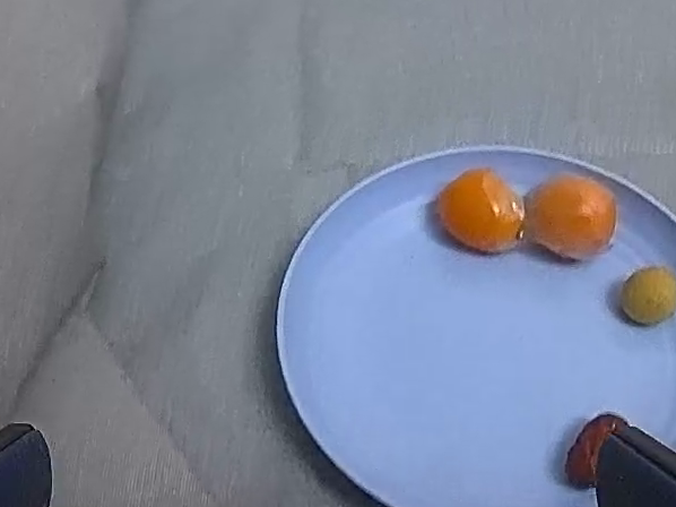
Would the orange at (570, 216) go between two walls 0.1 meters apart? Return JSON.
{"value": true}
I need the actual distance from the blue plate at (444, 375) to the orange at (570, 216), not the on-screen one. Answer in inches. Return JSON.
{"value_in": 4}
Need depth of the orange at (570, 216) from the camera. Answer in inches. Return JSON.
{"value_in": 15}
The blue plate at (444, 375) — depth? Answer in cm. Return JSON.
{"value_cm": 35}
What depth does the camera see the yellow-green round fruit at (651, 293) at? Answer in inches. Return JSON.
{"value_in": 14}
